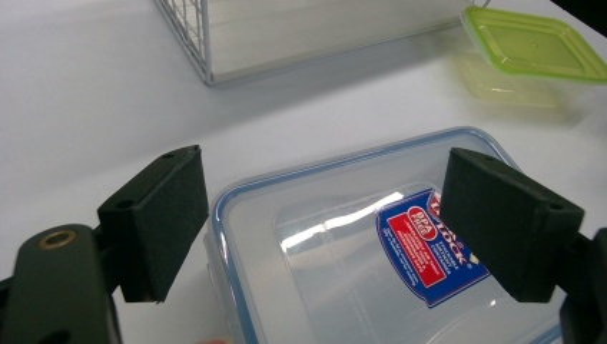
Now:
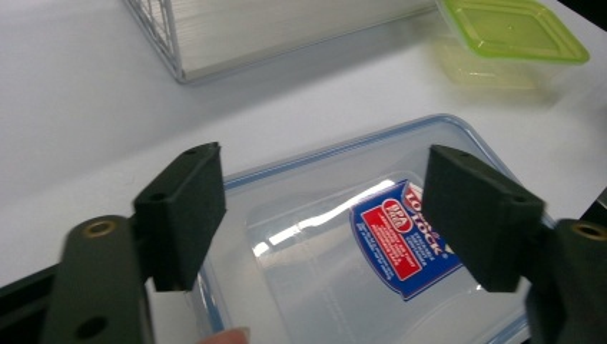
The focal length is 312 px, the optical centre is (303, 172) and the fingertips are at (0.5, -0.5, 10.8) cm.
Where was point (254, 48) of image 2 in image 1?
[281, 54]
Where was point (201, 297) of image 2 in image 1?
[230, 291]
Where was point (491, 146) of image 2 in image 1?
[515, 161]
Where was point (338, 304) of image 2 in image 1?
[364, 306]
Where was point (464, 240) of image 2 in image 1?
[492, 247]
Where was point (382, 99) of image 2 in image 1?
[405, 110]
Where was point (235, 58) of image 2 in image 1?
[263, 63]
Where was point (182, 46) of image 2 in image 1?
[213, 50]
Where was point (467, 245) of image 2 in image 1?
[495, 254]
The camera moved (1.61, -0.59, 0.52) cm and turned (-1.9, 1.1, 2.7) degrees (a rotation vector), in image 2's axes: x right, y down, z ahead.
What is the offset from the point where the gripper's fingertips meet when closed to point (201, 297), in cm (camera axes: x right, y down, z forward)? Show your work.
In image 1: (230, 291)
Lens distortion: small
With the camera's turn undone = (230, 291) rotated by (1.9, -1.1, -2.7) degrees = (230, 283)
Disparity in x = 230 - 201 = 29 px
Pixels from centre = 230 - 303 = -73 px
Depth = (focal length · move right - pixels from centre · move ahead) / disparity = (312 · 1.61 - (-73) · 0.52) / 29 = (502.32 - (-37.96)) / 29 = 540.28 / 29 = 18.6 cm
Right of the camera = (x - centre x) · depth / focal length = (201 - 303) · 18.6 / 312 = -6.1 cm
Down from the camera = (y - centre y) · depth / focal length = (297 - 172) · 18.6 / 312 = 7.5 cm
Offset = (right, down, depth) - fingertips = (-6.1, 7.5, 18.6) - (0.5, -0.5, 10.8) = (-6.6, 8.0, 7.8) cm
Would the fingertips close on that exact spot? no
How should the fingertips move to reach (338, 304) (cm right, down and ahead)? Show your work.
In image 1: (364, 306)
Lens distortion: small
With the camera's turn undone = (364, 306) rotated by (1.9, -1.1, -2.7) degrees = (363, 291)
Disparity in x = 363 - 338 = 25 px
Pixels from centre = 363 - 303 = 60 px
Depth = (focal length · move right - pixels from centre · move ahead) / disparity = (312 · 1.61 - 60 · 0.52) / 25 = (502.32 - 31.2) / 25 = 471.12 / 25 = 18.8 cm
Right of the camera = (x - centre x) · depth / focal length = (338 - 303) · 18.8 / 312 = 2.1 cm
Down from the camera = (y - centre y) · depth / focal length = (304 - 172) · 18.8 / 312 = 8.0 cm
Offset = (right, down, depth) - fingertips = (2.1, 8.0, 18.8) - (0.5, -0.5, 10.8) = (1.6, 8.5, 8.0) cm
Would the fingertips close on that exact spot? no
